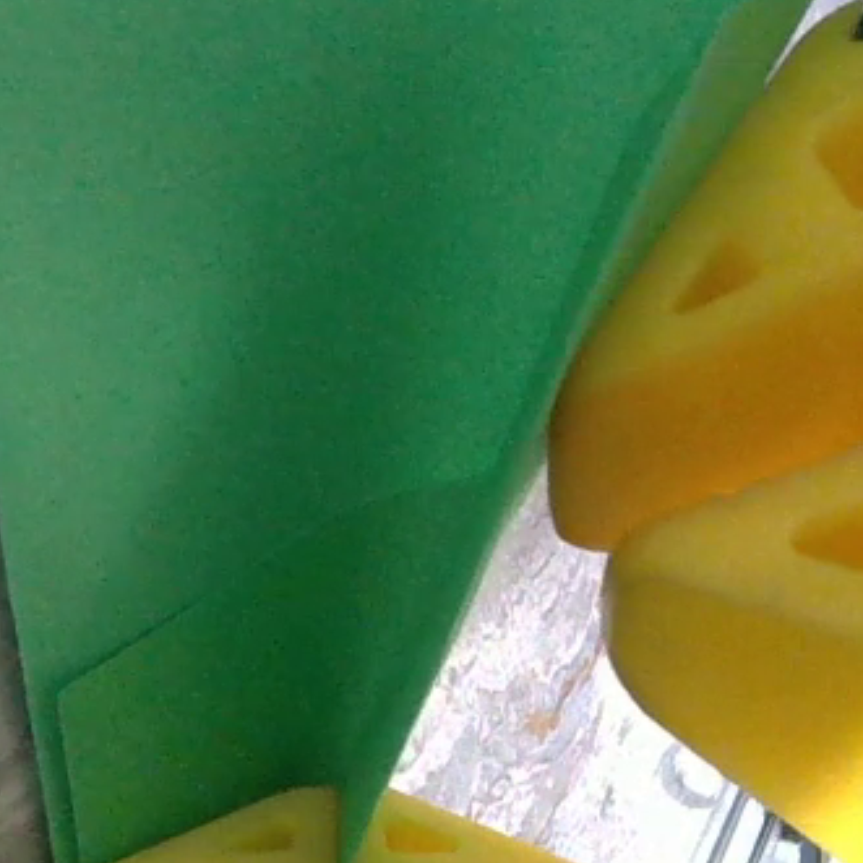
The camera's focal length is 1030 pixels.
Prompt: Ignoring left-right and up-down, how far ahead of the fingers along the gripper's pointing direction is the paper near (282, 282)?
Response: 0.4in

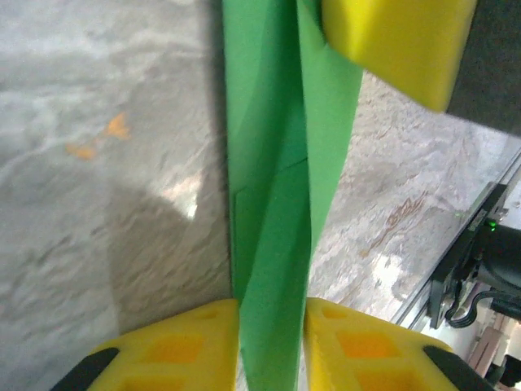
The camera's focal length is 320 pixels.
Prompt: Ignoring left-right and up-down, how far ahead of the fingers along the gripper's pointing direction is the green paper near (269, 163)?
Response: 0.5in

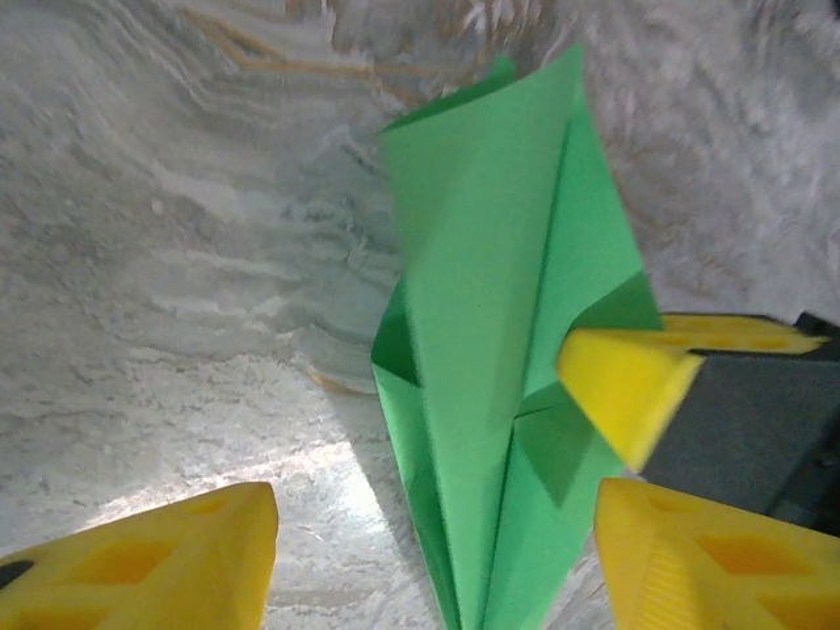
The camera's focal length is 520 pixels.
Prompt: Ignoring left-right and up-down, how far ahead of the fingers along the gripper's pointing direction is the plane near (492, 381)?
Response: 2.0in

